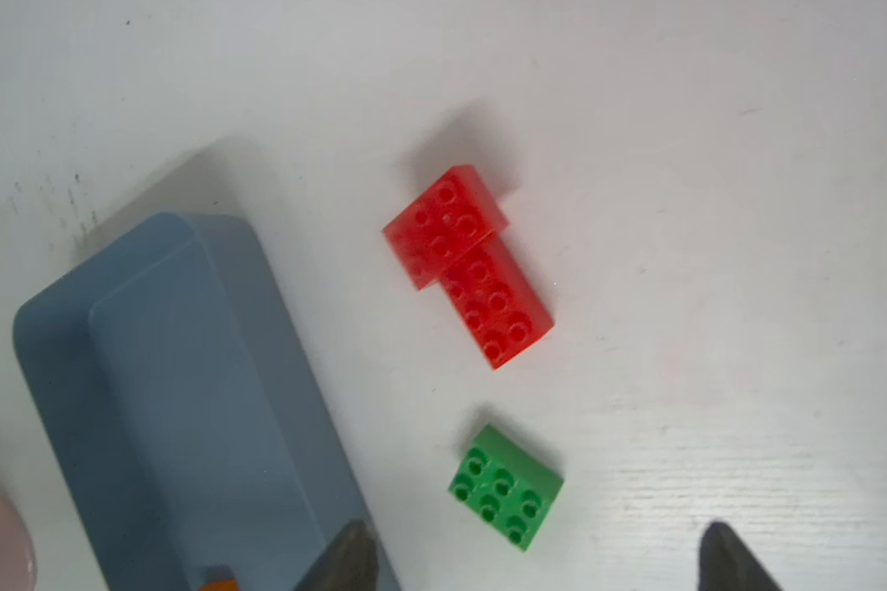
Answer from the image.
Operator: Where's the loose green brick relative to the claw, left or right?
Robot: Left
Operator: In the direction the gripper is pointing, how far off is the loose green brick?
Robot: 12.9 cm
